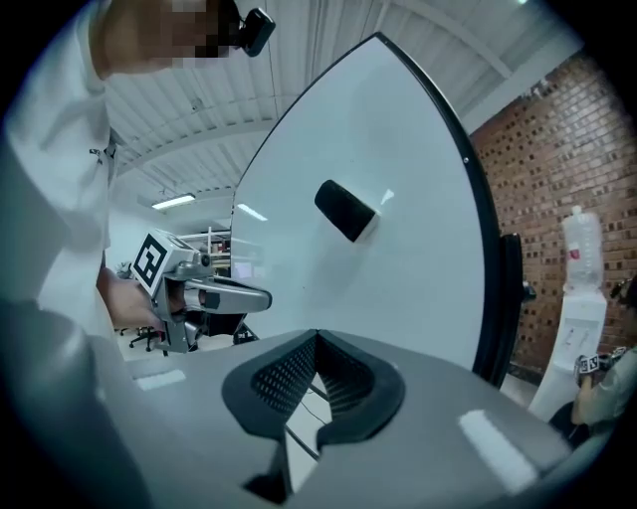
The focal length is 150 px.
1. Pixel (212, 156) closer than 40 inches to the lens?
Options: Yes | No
No
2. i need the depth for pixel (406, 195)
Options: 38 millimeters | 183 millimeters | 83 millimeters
183 millimeters
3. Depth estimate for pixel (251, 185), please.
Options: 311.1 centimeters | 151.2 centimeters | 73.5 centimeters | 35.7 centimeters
73.5 centimeters
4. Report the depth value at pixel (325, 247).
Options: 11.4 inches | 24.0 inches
11.4 inches
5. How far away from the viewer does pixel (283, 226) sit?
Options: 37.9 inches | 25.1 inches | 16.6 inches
16.6 inches
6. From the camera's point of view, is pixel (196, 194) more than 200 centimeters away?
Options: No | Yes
Yes
